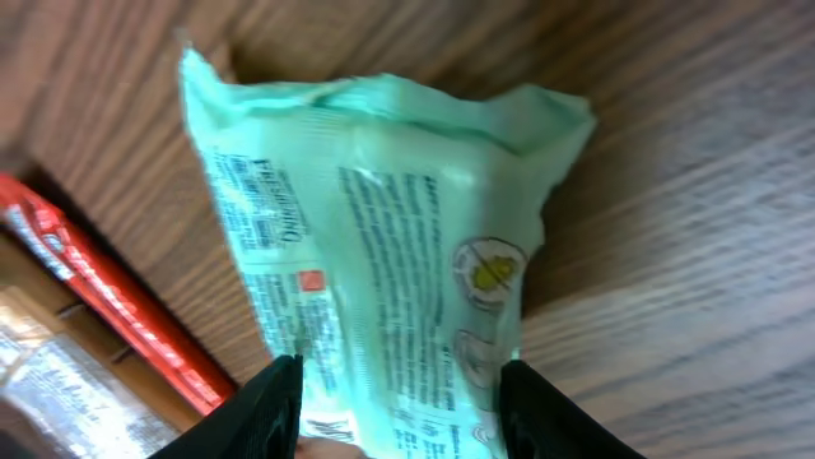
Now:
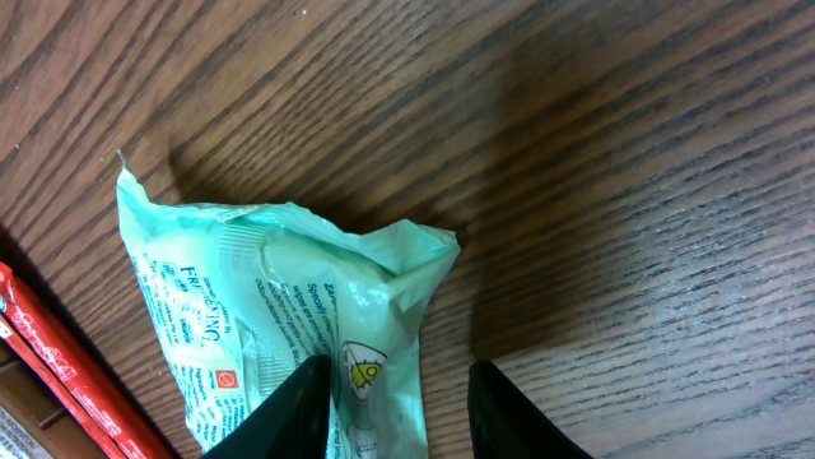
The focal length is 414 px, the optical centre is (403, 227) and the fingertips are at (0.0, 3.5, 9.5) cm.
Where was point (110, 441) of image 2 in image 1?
[174, 372]
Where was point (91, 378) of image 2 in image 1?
[148, 312]
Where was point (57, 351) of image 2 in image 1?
[116, 288]
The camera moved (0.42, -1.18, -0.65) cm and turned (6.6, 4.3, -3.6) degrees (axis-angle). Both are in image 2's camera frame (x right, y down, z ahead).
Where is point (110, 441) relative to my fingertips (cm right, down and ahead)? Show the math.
Same point in image 1: (174, 372)
Lens distortion: small
With the camera's turn undone = (174, 372) rotated by (-6.6, -4.3, 3.6) degrees = (108, 419)
Shift in y = 419 - 441 = -22 px
Pixels from centre = 419 - 227 = 192 px
Depth = (focal length * move down - pixels from centre * move ahead) / shift = (414 * (-1.18) - 192 * (-0.65)) / (-22) = (-488.52 - (-124.8)) / (-22) = -363.72 / (-22) = 16.5 cm
Right of the camera ~ -11.9 cm
Down from the camera ~ 8.6 cm
From the fingertips = (right, down, depth) - fingertips = (-11.9, 8.6, 16.5) - (0.0, 3.5, 9.5) = (-11.9, 5.1, 7.0) cm
Between the fingers? no
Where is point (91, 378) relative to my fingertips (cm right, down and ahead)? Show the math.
Same point in image 1: (148, 312)
Lens distortion: small
With the camera's turn undone = (148, 312) rotated by (-6.6, -4.3, 3.6) degrees = (87, 350)
Shift in y = 350 - 378 = -28 px
Pixels from centre = 350 - 227 = 123 px
Depth = (focal length * move down - pixels from centre * move ahead) / shift = (414 * (-1.18) - 123 * (-0.65)) / (-28) = (-488.52 - (-79.95)) / (-28) = -408.57 / (-28) = 14.6 cm
Right of the camera ~ -11.2 cm
Down from the camera ~ 5.4 cm
From the fingertips = (right, down, depth) - fingertips = (-11.2, 5.4, 14.6) - (0.0, 3.5, 9.5) = (-11.2, 1.9, 5.1) cm
Between the fingers? no
